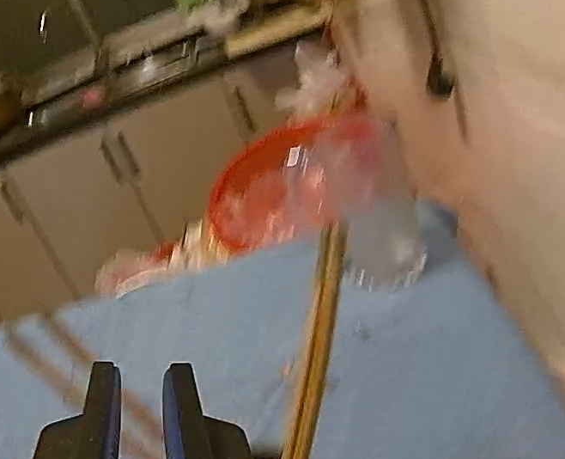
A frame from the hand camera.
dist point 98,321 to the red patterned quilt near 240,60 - Not found.
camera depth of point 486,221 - 28.1 in.
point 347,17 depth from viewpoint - 43.9 in.
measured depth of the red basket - 31.2 in.
